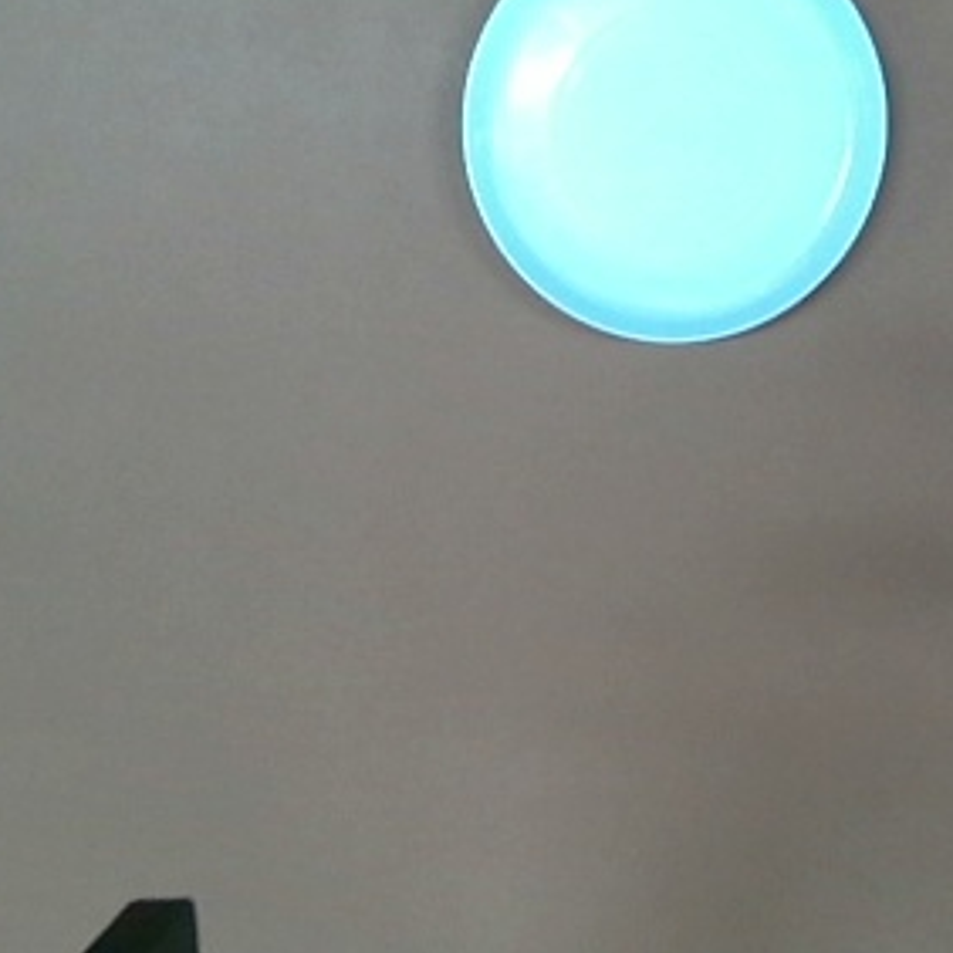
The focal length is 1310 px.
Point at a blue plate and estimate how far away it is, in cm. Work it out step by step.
Pixel: (674, 116)
Edges: (464, 123), (887, 123)
Size in pixels = 887 - 464 = 423 px
Actual size ≈ 18.5 cm
Depth = focal length · actual size / size in pixels = 1310 · 18.5 / 423 = 57.3 cm
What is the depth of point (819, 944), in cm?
68.3
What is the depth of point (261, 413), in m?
0.623
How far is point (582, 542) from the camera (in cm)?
63.4
